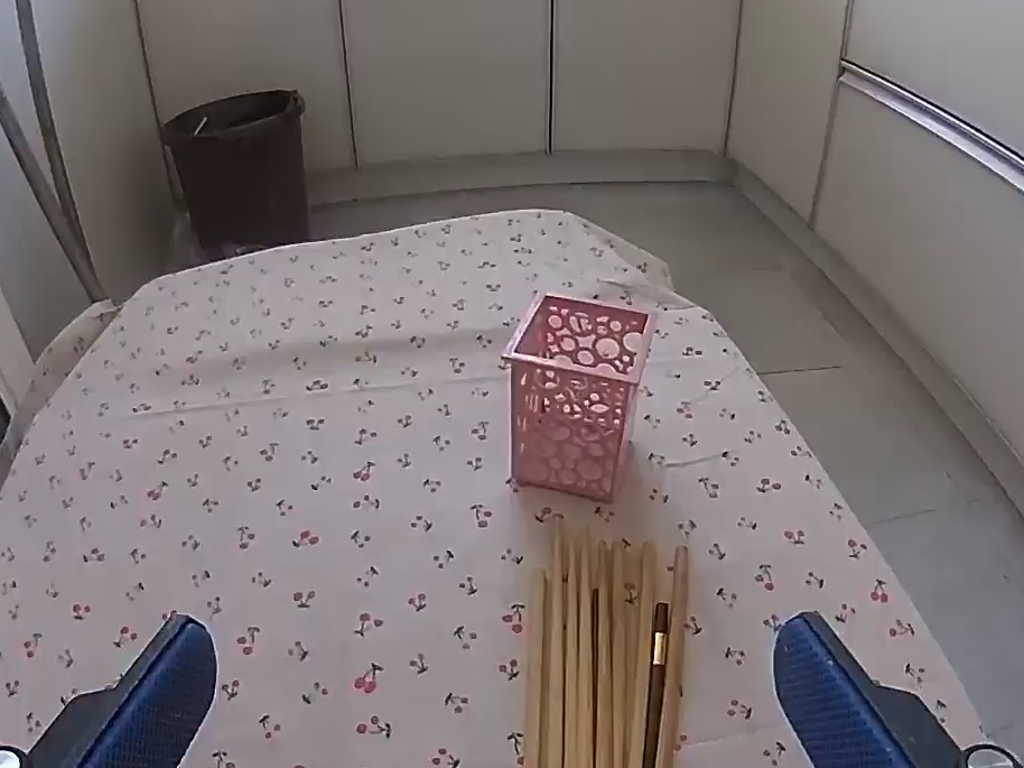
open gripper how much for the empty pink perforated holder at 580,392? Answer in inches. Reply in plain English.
Best guess: 2.8 inches.
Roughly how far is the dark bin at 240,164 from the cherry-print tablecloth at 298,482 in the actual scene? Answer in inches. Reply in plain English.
About 30.6 inches, straight-line.
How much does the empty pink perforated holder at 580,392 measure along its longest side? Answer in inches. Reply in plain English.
4.8 inches end to end.
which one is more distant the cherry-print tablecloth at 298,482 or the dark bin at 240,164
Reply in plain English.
The dark bin is further away.
